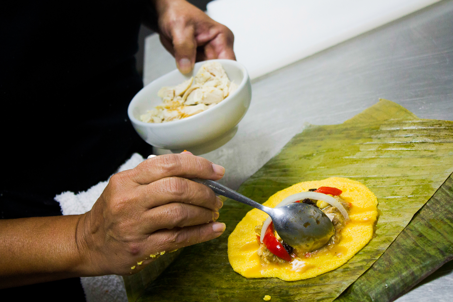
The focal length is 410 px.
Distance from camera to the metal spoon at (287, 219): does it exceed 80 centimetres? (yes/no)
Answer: No.
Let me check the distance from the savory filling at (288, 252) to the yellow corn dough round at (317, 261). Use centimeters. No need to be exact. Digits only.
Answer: 3
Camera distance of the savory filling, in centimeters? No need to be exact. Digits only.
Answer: 42
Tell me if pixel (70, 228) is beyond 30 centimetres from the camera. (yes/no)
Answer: Yes.
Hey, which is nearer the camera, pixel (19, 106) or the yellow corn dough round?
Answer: yellow corn dough round
